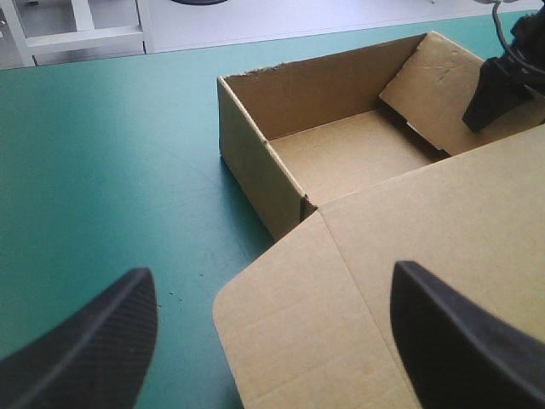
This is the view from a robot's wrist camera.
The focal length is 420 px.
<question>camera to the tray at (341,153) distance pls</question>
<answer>19.7 inches</answer>
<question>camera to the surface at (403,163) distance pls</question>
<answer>19.4 inches</answer>
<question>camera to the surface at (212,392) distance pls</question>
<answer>11.9 inches</answer>
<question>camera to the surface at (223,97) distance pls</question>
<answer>16.5 inches</answer>
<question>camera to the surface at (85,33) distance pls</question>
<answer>83.7 inches</answer>
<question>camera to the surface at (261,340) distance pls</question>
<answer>10.0 inches</answer>
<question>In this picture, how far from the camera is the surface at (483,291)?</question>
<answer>11.5 inches</answer>
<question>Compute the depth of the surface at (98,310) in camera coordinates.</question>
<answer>3.6 inches</answer>
